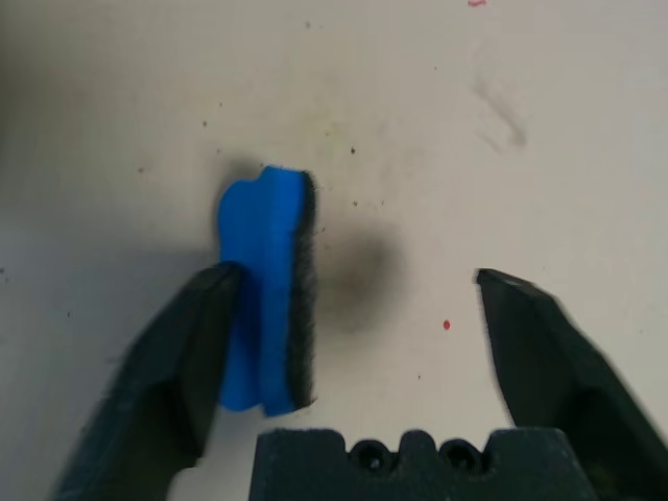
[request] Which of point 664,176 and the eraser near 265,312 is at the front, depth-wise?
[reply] Going with the eraser near 265,312.
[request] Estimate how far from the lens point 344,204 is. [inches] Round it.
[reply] I'd say 5 inches.
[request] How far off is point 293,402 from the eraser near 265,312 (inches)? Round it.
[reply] approx 1 inch
